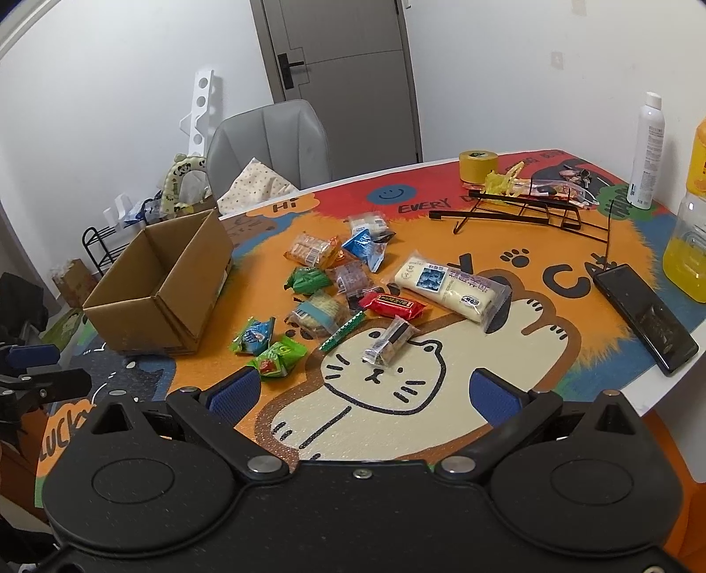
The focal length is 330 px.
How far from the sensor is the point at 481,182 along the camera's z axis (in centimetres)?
58.9

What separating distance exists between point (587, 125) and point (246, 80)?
1.811 meters

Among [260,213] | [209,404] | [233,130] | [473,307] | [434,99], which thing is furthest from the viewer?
[434,99]

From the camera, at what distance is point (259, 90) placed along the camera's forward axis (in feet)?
5.449

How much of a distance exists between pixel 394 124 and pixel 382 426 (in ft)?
6.877

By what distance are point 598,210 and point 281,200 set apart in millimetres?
643

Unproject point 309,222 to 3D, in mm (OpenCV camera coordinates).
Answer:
(-96, -124, 581)

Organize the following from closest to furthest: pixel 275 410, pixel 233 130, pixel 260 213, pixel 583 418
pixel 583 418, pixel 275 410, pixel 260 213, pixel 233 130

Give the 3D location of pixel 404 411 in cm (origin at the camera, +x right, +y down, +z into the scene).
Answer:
(3.7, 10.7, 27.8)

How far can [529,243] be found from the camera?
0.429 metres

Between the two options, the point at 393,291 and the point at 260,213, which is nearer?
the point at 393,291

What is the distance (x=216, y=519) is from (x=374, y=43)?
2.203m

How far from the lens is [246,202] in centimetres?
110.6

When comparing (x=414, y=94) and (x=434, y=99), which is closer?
(x=434, y=99)

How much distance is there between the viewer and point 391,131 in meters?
1.995

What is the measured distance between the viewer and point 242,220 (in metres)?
0.653

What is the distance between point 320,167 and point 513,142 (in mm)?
711

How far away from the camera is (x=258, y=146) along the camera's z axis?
3.663ft

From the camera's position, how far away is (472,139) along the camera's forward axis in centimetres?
133.9

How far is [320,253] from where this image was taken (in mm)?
428

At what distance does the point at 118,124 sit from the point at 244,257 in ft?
6.462

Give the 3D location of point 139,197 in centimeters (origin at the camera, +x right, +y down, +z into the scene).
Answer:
(-154.4, -65.1, 183.1)

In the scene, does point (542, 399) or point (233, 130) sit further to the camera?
point (233, 130)
